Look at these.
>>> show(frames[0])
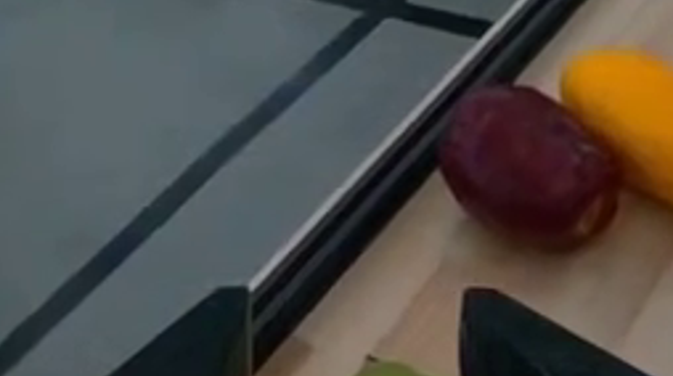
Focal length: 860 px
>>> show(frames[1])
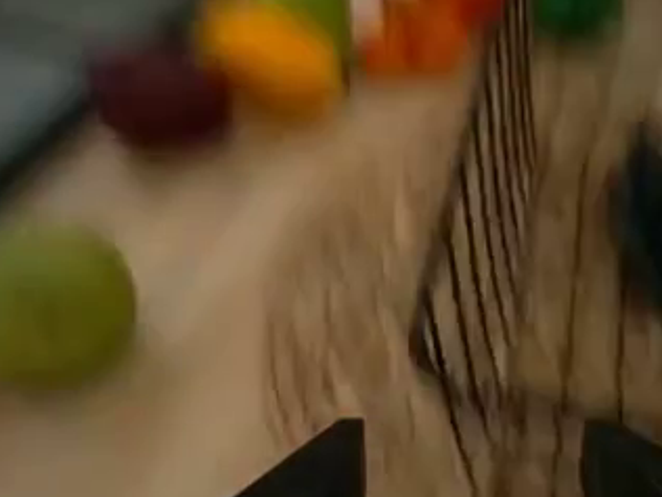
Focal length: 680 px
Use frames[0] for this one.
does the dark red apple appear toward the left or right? Right
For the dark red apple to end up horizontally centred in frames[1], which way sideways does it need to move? Right
